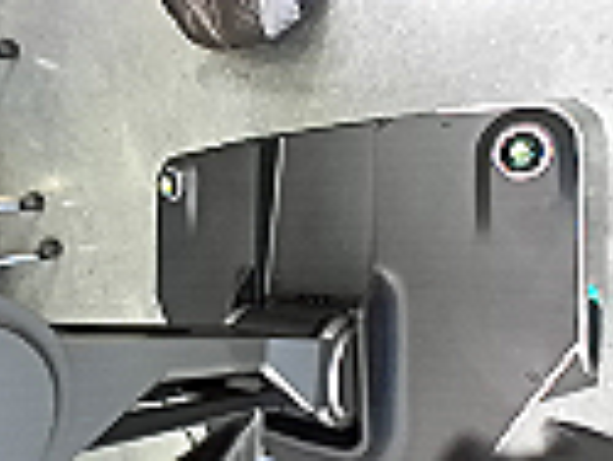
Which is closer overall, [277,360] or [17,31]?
[277,360]

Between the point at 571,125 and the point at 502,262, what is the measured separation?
15.2 cm

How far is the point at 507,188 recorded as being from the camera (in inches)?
17.72

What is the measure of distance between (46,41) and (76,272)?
717 millimetres

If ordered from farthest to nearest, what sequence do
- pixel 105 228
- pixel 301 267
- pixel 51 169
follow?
pixel 51 169 → pixel 105 228 → pixel 301 267

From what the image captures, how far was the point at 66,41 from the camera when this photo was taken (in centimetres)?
136.8

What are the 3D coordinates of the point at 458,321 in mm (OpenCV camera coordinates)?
(167, 100, 475)

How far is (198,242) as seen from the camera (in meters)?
0.722

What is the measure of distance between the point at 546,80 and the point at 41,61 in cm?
146.1

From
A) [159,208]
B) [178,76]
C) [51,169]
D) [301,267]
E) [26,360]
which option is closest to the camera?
[26,360]

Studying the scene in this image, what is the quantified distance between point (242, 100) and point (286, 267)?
49.8 cm

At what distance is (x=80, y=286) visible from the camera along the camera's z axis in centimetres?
145.5

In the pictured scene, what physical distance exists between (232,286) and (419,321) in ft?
0.979

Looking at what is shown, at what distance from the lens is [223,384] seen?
457 mm

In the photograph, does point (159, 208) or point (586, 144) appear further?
point (159, 208)

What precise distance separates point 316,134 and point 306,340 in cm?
31.6

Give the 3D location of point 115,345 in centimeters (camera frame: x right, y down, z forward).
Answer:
(-12.6, 7.7, 30.5)

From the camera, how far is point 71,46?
1.355 metres

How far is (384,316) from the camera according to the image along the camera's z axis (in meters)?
0.509

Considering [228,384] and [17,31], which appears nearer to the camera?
[228,384]

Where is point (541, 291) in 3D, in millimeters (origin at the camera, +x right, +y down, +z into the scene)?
(238, 62, 430)

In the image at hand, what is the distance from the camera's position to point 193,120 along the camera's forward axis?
3.592ft

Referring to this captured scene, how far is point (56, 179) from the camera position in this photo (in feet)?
4.825
